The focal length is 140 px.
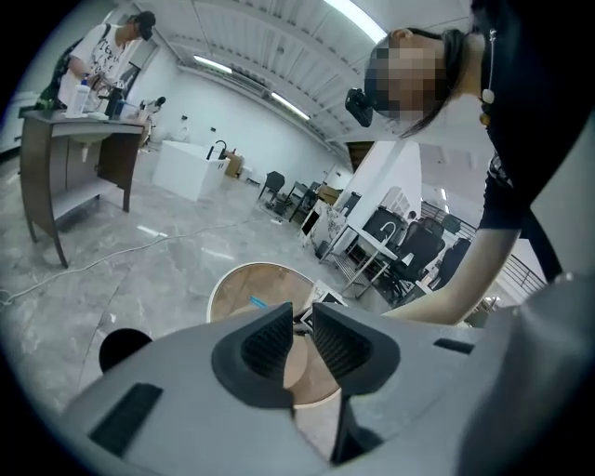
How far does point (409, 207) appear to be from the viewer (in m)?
3.539

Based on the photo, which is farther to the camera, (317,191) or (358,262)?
(317,191)

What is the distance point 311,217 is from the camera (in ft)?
7.834

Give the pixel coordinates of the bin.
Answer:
[124, 348]

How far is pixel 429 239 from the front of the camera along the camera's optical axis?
1.293 m

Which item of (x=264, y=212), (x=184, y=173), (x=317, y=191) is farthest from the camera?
(x=317, y=191)

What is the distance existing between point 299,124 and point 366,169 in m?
2.652

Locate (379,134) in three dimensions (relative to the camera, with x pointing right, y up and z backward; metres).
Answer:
(1.626, 2.024, -2.222)

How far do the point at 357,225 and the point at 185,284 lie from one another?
7.376ft

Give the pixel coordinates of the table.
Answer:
(246, 278)

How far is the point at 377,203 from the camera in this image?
2.071 meters

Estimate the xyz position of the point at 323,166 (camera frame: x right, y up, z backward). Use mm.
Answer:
(921, 2473, -4732)

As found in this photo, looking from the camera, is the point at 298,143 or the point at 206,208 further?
the point at 298,143

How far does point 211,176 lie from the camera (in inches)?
68.59

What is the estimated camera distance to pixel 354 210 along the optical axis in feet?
7.203

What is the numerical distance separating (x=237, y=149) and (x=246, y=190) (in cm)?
163.7

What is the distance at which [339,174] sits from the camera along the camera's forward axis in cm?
489.6

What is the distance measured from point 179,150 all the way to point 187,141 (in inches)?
122.41

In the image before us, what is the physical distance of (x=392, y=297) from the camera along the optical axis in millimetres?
1759
